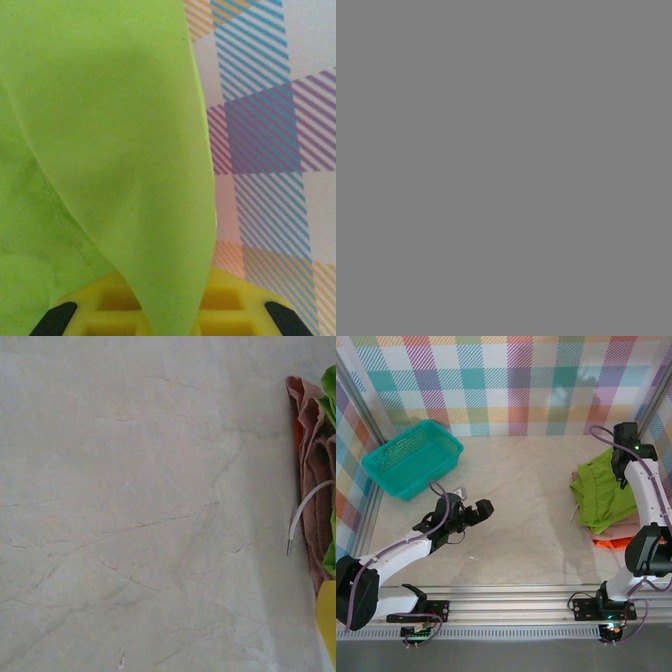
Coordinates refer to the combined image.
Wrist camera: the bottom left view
In which direction and by how much should the end effector translate sideways to align with the white drawstring at (x=307, y=498) in millimetres?
=> From here, 199 mm to the right.
